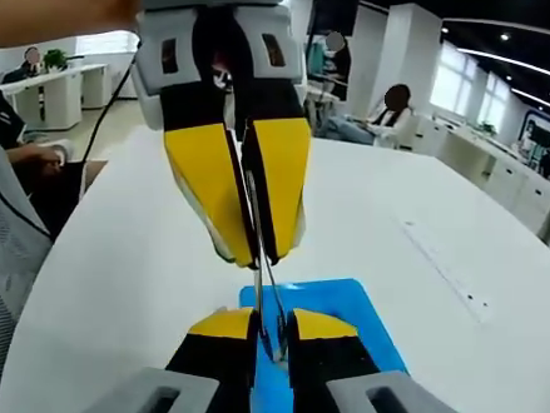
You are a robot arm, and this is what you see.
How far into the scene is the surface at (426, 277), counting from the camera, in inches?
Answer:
Approximately 14 in
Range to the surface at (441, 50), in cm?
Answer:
Approximately 375 cm
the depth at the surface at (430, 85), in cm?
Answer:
Approximately 364 cm
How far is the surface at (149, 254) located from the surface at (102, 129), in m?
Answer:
Approximately 3.15 m
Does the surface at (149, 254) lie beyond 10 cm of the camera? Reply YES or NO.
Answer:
YES
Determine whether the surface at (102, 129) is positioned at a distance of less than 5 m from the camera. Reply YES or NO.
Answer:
YES
